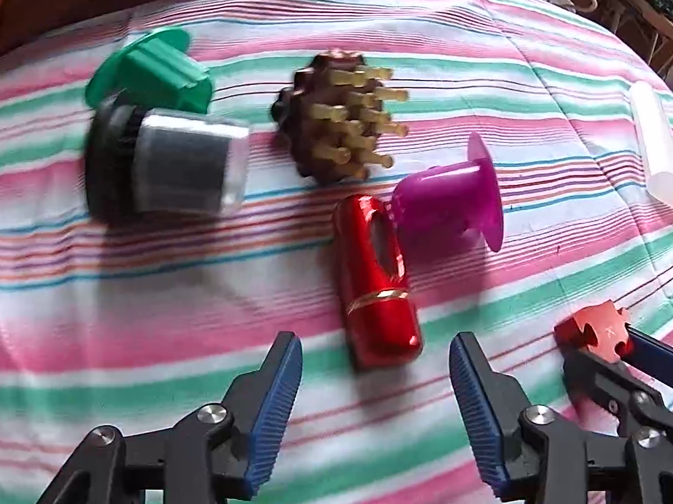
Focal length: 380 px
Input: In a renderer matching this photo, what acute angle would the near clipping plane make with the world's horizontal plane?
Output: 28°
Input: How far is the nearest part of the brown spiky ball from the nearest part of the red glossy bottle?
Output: 1.3 cm
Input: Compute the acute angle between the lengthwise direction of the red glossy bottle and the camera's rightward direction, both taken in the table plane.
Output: 83°
